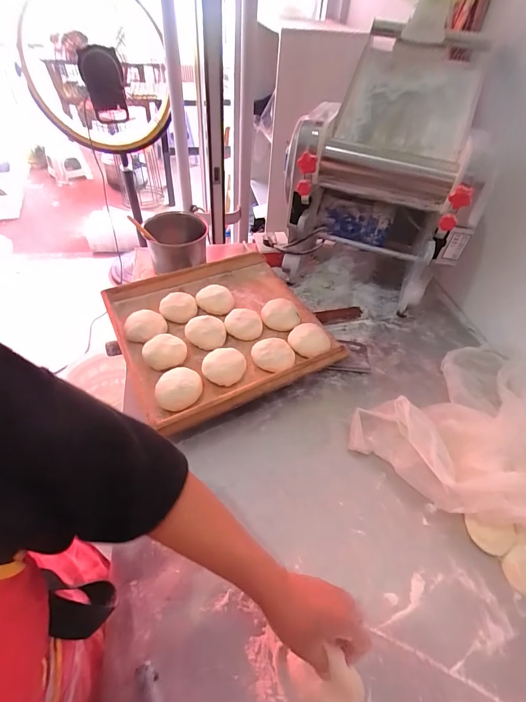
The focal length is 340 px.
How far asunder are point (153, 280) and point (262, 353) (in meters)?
0.323

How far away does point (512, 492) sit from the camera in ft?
1.516

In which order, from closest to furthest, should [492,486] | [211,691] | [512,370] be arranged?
[211,691] → [492,486] → [512,370]

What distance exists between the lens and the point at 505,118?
862 millimetres

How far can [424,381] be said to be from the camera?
2.289 feet

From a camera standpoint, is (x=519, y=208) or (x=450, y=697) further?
(x=519, y=208)

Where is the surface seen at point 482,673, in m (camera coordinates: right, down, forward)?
(0.259, 0.382, 0.403)

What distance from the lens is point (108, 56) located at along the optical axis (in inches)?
47.88

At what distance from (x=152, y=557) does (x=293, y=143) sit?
76.3cm

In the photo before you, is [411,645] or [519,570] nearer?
[411,645]

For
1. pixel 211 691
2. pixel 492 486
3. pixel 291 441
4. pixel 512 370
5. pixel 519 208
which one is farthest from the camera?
pixel 519 208

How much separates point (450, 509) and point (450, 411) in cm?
16.1

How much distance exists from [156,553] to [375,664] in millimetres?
301

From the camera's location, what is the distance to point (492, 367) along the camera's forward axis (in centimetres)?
69.4

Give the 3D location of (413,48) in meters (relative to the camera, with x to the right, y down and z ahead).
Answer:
(0.329, -0.664, 0.747)

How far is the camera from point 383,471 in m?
0.557

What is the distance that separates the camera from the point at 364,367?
70.3cm

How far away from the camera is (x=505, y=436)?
520 millimetres

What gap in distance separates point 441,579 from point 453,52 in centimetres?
99.9

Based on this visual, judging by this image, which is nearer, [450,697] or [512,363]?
[450,697]

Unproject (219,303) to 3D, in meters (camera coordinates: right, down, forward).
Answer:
(-0.091, -0.098, 0.703)

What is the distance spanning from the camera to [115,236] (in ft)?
7.184

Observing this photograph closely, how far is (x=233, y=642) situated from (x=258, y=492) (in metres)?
0.179
